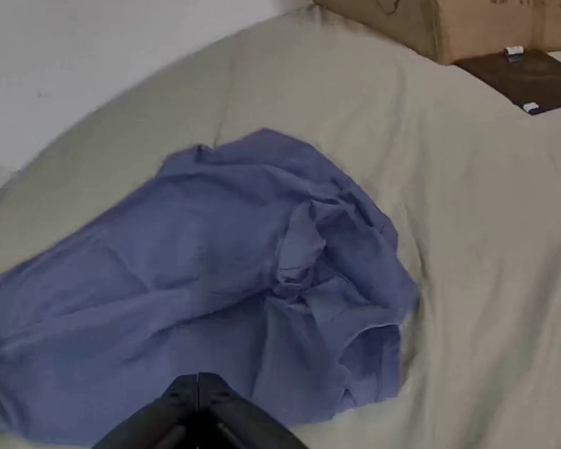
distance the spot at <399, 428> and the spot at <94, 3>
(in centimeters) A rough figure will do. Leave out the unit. 110
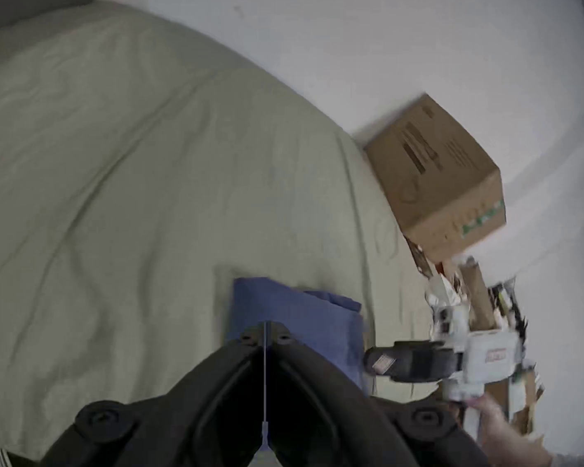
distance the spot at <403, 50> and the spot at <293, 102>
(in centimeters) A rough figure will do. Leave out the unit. 64
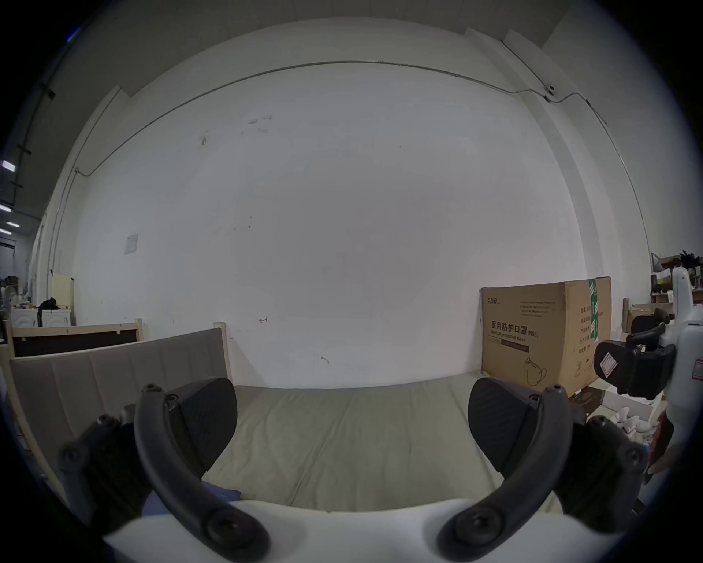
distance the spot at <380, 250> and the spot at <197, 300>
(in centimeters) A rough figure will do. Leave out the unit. 118
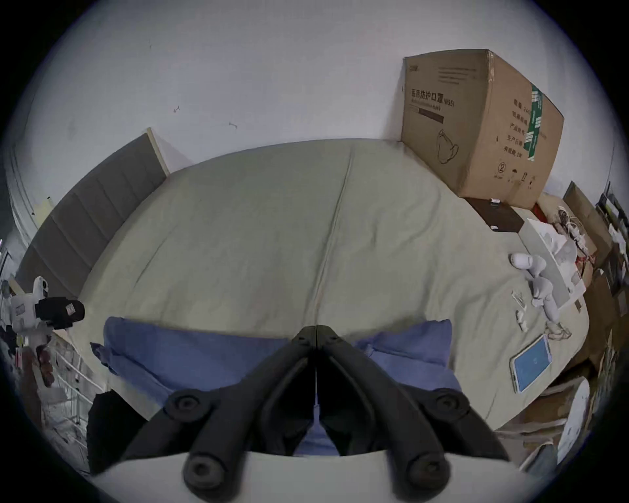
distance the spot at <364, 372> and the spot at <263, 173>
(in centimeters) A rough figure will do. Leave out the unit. 70
